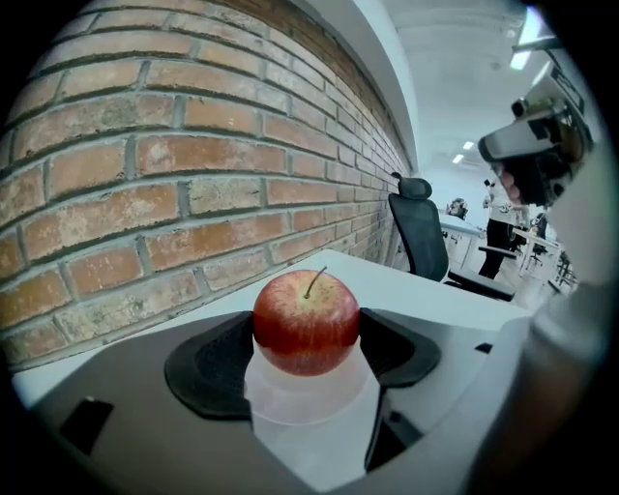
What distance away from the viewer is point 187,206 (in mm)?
145

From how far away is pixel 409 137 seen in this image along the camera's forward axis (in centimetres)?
89.6

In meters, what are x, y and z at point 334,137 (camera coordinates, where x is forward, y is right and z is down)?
(0.328, 0.065, -0.282)

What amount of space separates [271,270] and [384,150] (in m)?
0.870

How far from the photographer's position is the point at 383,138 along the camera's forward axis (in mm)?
646

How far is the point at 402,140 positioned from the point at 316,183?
1.320 m

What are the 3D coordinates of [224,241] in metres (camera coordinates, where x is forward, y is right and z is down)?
(0.194, -0.122, -0.006)

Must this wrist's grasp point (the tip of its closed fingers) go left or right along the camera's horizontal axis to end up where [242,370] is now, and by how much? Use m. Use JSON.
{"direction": "left", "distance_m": 0.045}

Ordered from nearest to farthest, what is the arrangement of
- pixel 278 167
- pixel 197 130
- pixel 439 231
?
pixel 197 130
pixel 278 167
pixel 439 231

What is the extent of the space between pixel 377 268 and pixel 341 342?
0.267m

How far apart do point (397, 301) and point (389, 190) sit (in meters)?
0.935

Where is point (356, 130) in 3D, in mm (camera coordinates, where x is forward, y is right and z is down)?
(407, 160, -393)

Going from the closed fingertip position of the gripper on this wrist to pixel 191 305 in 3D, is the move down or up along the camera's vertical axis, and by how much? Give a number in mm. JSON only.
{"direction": "down", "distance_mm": 32}

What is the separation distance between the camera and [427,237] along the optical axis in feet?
2.284

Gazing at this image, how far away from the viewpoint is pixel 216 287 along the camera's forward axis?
0.195 metres

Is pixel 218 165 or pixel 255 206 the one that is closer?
pixel 218 165

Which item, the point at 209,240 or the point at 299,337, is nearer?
the point at 299,337

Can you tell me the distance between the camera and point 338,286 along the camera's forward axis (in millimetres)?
86

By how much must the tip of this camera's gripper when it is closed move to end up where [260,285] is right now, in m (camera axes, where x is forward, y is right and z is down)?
(0.131, -0.092, 0.016)

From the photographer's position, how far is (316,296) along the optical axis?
76mm

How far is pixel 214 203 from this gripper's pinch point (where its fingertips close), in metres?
0.184

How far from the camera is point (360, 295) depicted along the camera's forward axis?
223mm

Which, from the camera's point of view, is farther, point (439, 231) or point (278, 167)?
point (439, 231)

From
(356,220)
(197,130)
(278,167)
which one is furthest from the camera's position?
(356,220)

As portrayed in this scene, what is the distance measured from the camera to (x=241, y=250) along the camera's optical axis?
0.218 metres

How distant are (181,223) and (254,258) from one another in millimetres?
125

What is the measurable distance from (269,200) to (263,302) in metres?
0.198
